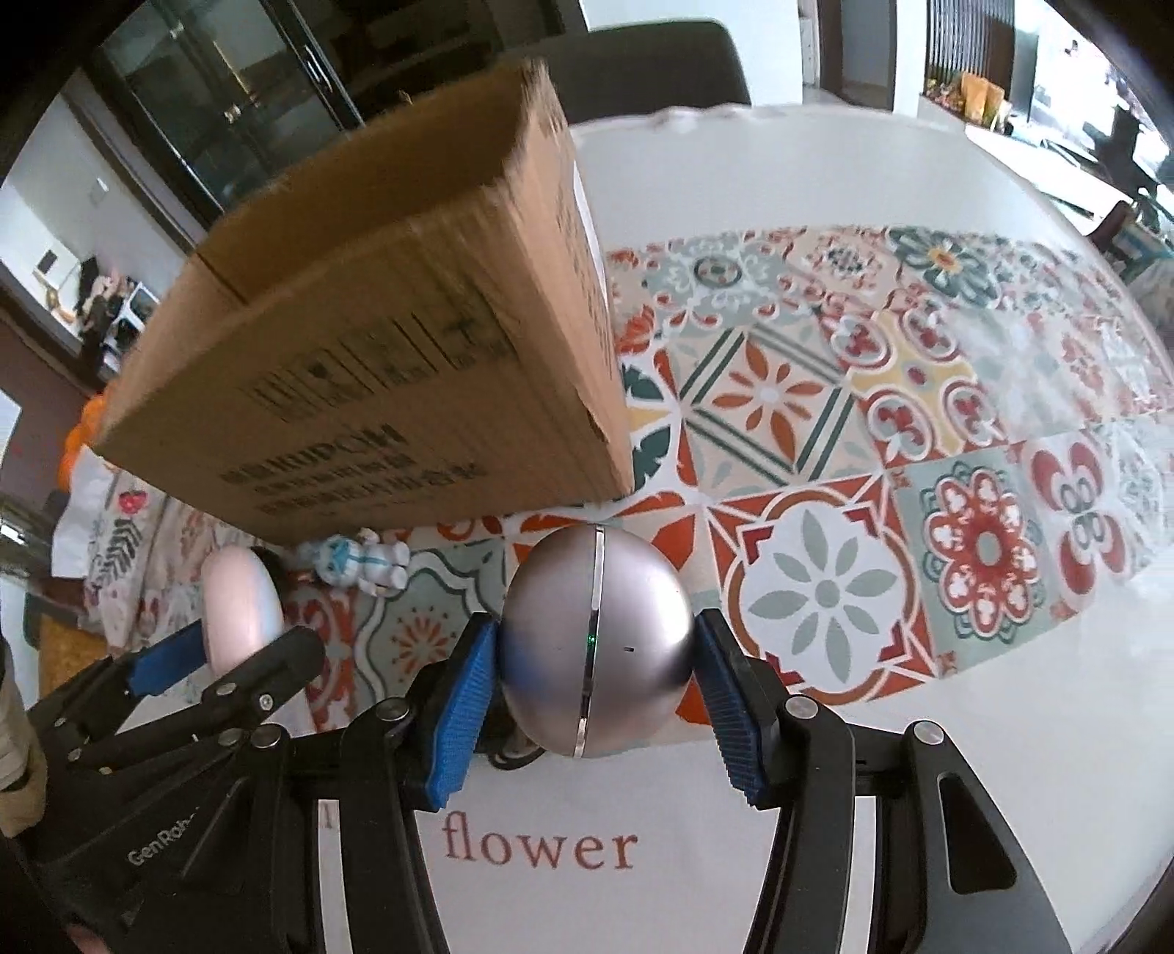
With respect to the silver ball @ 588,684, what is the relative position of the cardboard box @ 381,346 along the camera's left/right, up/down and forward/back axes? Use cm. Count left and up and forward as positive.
(4.9, 8.1, -0.9)
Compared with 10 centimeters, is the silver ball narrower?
yep
